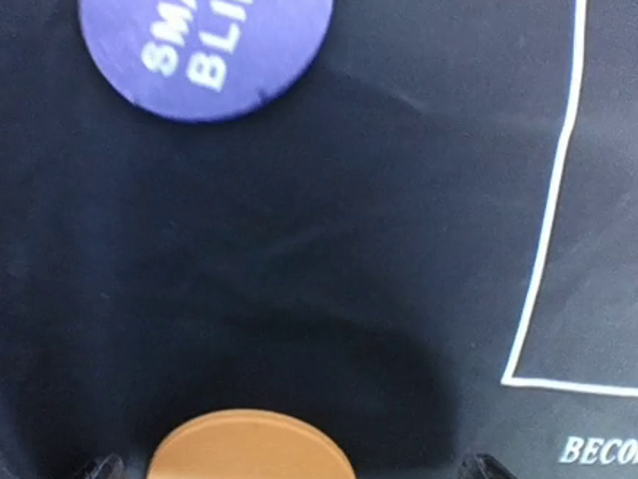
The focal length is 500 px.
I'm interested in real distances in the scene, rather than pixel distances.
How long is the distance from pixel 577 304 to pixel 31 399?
124 mm

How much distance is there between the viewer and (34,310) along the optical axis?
0.311 feet

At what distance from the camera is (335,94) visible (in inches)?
3.43

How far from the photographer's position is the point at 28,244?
92 mm

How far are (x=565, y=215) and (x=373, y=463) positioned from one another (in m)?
0.07

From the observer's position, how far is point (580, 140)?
89mm

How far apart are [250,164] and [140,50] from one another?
0.03 m

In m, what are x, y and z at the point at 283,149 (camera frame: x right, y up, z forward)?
(-0.006, 0.016, 0.089)

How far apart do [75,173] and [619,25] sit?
0.12 metres

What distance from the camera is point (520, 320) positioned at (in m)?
0.10

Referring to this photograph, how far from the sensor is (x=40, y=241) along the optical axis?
9.2 centimetres

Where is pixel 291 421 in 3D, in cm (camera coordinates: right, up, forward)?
(-0.5, -3.7, 9.7)

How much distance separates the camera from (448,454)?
0.336 feet

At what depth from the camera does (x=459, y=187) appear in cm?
9.1

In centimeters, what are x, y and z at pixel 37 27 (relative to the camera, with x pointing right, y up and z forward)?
(-5.6, 4.3, 8.3)

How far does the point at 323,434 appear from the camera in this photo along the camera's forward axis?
9.9 centimetres

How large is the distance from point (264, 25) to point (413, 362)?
0.231 feet

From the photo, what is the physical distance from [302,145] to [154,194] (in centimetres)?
3.0
